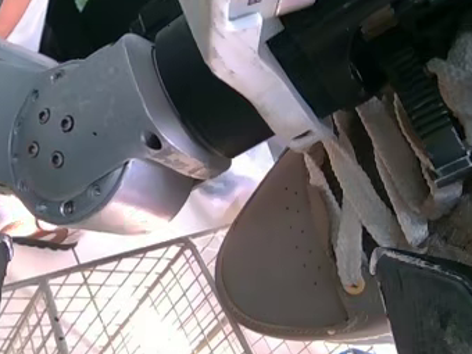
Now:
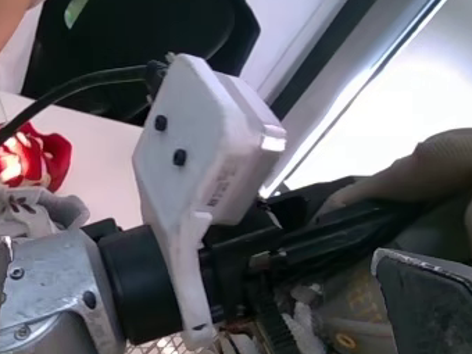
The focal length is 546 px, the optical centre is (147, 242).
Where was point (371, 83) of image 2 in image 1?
hidden
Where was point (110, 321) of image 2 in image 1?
moved
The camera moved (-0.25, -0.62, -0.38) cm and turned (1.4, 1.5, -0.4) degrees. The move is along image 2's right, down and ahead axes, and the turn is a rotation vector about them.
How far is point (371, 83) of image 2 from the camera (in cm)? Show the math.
Match in image 1: hidden, so can't triangulate
Estimated depth ≈ 114.3 cm
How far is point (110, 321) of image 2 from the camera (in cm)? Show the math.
Match in image 1: it moved, so can't triangulate
Estimated depth ≈ 20.9 cm
